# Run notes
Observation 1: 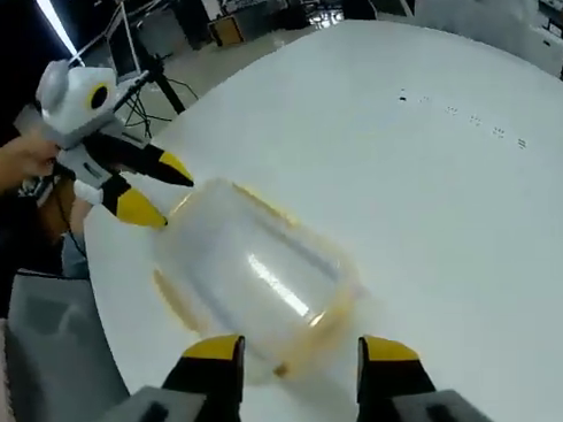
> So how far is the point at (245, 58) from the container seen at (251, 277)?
around 3598 millimetres
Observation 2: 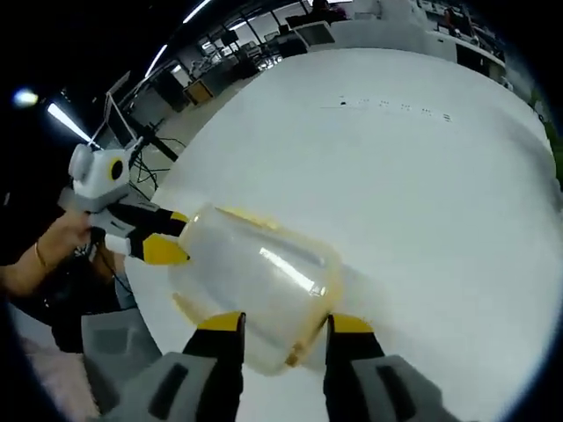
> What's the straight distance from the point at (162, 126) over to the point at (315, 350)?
around 5947 millimetres
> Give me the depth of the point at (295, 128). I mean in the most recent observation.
around 329 millimetres
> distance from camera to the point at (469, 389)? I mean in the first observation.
around 110 millimetres
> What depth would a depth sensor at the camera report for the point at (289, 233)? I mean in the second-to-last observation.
around 256 millimetres
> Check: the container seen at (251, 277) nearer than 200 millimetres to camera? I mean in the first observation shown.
no
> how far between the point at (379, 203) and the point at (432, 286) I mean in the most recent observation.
around 116 millimetres
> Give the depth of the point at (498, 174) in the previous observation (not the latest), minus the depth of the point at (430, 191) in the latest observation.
31 millimetres
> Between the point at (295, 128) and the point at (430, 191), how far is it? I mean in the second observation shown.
around 266 millimetres
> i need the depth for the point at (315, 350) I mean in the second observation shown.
around 158 millimetres
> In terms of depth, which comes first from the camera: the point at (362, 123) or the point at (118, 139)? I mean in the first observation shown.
the point at (118, 139)
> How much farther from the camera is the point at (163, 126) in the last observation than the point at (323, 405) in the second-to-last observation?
3812 millimetres
